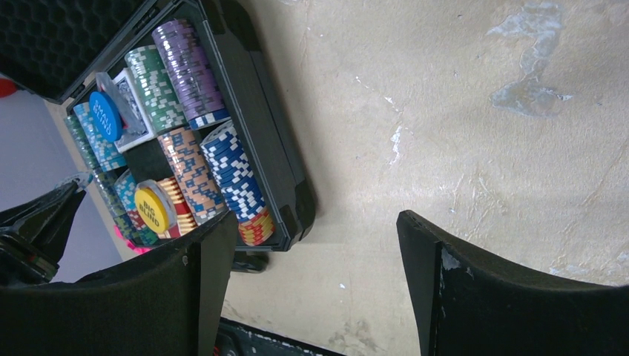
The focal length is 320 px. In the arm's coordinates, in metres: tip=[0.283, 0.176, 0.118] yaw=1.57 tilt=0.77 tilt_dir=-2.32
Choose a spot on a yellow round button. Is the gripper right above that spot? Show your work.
Yellow round button: pixel (151, 209)
Going straight down, the gripper lands at: (404, 155)
Gap right in the image ~ -0.227 m
Gap up in the image ~ -0.079 m
Image right, in the arm's axes = (cos(yaw), sin(yaw)) = (cos(1.57), sin(1.57)) = (0.001, 1.000)
Image up, in the arm's axes = (-sin(yaw), cos(yaw)) = (-1.000, 0.001)
Move = gap right * image right + gap up * image up = -0.227 * (0.001, 1.000) + (-0.079) * (-1.000, 0.001) = (0.079, -0.227) m
Target = tip + move = (0.283, 0.176) + (0.079, -0.227) = (0.362, -0.051) m
Length of the move = sqrt(0.079**2 + (-0.227)**2) = 0.240 m
Lined up (within 0.02 m)? 0.240 >= 0.02, so no
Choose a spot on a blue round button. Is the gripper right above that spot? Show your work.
Blue round button: pixel (107, 122)
Going straight down, the gripper lands at: (404, 155)
Gap right in the image ~ -0.270 m
Gap up in the image ~ 0.004 m
Image right, in the arm's axes = (cos(yaw), sin(yaw)) = (cos(1.57), sin(1.57)) = (0.001, 1.000)
Image up, in the arm's axes = (-sin(yaw), cos(yaw)) = (-1.000, 0.001)
Move = gap right * image right + gap up * image up = -0.270 * (0.001, 1.000) + 0.004 * (-1.000, 0.001) = (-0.004, -0.270) m
Target = tip + move = (0.283, 0.176) + (-0.004, -0.270) = (0.279, -0.094) m
Length of the move = sqrt((-0.004)**2 + (-0.270)**2) = 0.270 m
Lined up (within 0.02 m)? 0.270 >= 0.02, so no
